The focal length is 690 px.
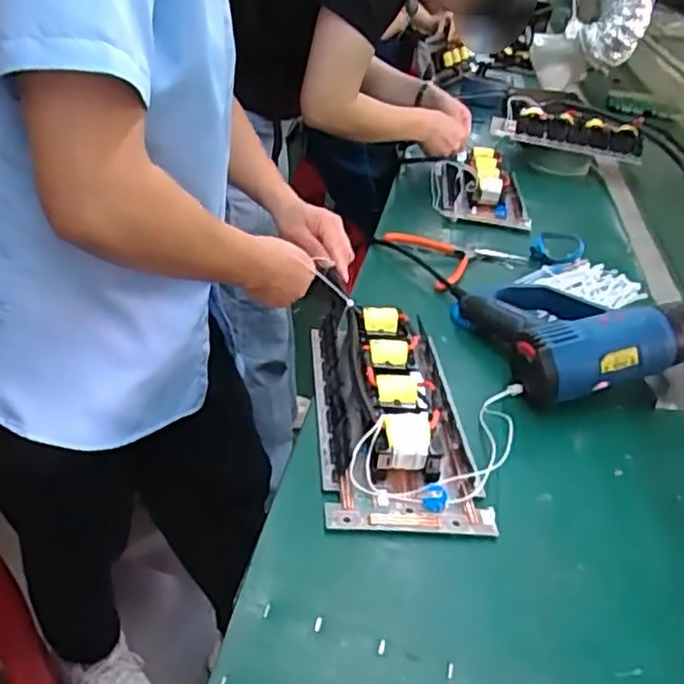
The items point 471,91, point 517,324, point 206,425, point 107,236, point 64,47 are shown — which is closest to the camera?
point 64,47

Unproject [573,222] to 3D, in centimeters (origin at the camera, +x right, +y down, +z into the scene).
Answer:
(39.1, -20.5, 118.1)

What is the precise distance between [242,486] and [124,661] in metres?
0.42

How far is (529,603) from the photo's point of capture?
53.5 centimetres

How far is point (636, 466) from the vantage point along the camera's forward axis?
2.214ft

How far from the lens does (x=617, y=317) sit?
28.42 inches

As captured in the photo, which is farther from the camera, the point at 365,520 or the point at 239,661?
the point at 365,520

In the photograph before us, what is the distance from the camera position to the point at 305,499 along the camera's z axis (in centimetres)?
58.2

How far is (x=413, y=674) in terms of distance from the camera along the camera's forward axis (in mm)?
476

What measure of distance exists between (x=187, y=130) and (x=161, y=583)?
3.457 feet

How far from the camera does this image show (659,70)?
2.53 metres

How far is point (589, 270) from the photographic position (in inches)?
39.12

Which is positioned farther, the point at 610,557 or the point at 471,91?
the point at 471,91

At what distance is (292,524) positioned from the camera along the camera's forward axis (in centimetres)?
55.8

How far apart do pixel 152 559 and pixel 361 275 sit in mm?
769

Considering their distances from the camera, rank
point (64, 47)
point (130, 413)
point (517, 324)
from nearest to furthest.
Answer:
point (64, 47) < point (130, 413) < point (517, 324)

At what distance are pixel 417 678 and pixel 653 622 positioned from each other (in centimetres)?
18.9

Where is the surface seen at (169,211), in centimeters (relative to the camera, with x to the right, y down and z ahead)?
(-13.5, -10.2, 52.1)

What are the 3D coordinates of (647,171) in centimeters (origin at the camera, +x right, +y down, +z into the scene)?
(57.7, -32.6, 132.3)

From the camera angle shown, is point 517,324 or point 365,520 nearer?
point 365,520

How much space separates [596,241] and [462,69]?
38.75 inches

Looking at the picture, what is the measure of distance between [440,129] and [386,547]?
0.82 metres

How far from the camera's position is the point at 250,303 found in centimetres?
124.9
